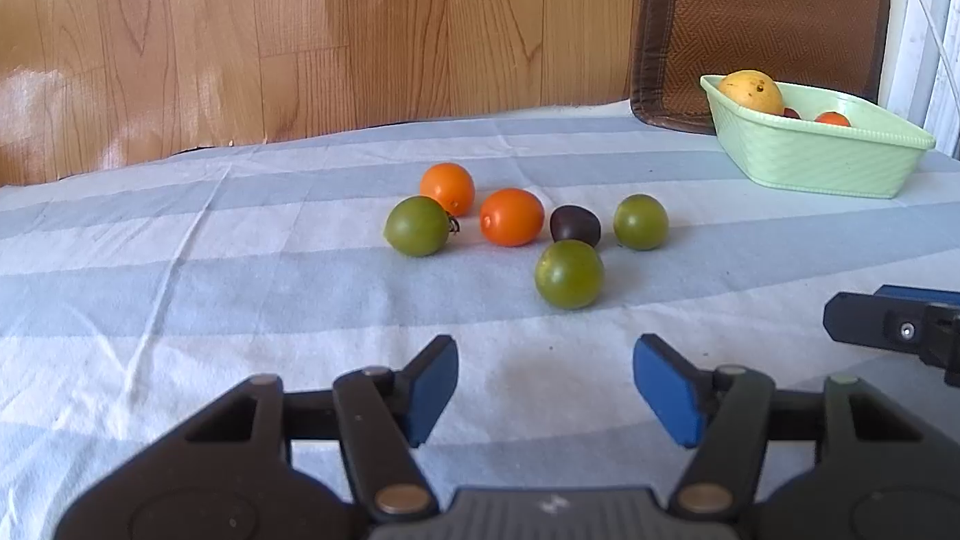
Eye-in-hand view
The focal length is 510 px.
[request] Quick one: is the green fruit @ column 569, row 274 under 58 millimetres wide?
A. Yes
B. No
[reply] A
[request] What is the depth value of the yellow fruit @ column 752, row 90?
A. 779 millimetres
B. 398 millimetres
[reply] B
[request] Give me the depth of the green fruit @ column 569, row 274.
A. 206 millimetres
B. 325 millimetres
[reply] A
